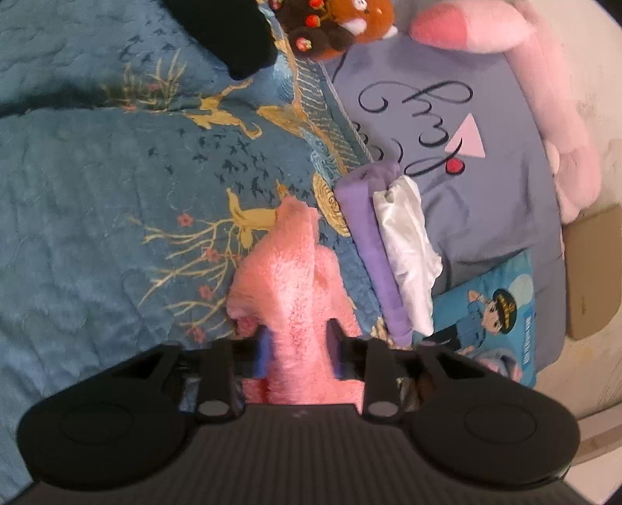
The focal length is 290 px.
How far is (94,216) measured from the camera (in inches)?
5.27

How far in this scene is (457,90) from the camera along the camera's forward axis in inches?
19.73

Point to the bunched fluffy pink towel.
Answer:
(290, 288)

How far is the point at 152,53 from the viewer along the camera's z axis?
0.202m

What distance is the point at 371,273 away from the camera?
0.394 metres

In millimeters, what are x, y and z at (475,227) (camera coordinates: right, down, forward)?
(403, -61, 568)

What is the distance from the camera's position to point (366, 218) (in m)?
0.370

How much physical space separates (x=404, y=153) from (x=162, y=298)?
57.6cm

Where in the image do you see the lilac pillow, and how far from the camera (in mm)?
[486,163], 526 mm

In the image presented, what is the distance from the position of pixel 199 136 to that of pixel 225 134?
38mm

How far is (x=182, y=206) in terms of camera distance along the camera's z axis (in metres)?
0.187

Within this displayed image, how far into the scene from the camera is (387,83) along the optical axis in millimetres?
539

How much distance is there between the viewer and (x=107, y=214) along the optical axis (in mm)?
141

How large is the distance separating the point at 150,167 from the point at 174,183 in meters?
0.022

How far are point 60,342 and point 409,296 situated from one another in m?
0.369

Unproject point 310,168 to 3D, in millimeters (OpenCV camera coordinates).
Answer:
(15, -110, 361)

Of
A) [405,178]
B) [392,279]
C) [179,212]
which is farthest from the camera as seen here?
[405,178]

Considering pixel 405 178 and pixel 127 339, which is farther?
pixel 405 178

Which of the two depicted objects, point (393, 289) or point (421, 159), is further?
point (421, 159)
